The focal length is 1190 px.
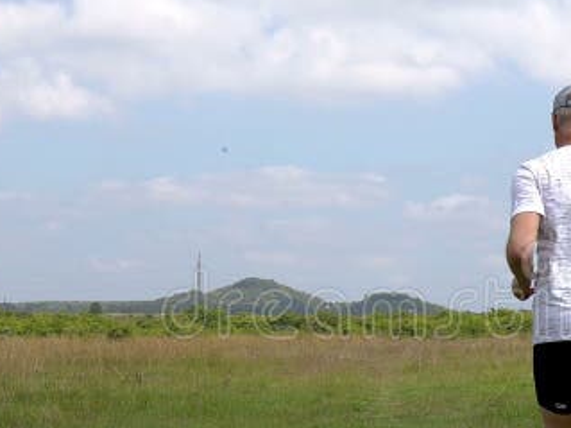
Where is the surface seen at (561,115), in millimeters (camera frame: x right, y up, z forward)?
(1164, 420, 4990)

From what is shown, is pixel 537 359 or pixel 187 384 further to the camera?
pixel 187 384

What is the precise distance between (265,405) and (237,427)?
191 cm

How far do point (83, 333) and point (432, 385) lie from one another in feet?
68.1

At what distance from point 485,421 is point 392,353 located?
13.7 meters

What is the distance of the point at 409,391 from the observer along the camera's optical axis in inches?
615

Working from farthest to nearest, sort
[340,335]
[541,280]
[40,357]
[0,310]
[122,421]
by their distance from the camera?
[0,310] → [340,335] → [40,357] → [122,421] → [541,280]

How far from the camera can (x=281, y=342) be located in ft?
91.9

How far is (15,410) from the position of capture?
1304 cm

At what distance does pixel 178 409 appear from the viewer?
13.7m

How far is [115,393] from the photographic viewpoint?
15285 millimetres

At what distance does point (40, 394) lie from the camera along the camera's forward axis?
591 inches

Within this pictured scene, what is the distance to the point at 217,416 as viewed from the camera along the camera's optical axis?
13.0 metres

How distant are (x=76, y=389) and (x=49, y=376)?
2253mm

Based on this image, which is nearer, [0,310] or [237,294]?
[0,310]

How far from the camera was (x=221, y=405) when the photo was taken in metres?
13.9

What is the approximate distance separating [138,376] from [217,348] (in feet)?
22.7

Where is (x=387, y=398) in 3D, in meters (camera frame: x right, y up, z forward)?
(1.26, -2.28, 14.66)

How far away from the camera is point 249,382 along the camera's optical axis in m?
17.1

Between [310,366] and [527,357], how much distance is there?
4040 millimetres

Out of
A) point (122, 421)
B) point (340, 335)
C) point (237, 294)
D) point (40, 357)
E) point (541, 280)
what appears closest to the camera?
point (541, 280)

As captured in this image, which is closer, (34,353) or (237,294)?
(34,353)

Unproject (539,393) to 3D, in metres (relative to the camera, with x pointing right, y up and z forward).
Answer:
(1.05, -0.74, 4.86)
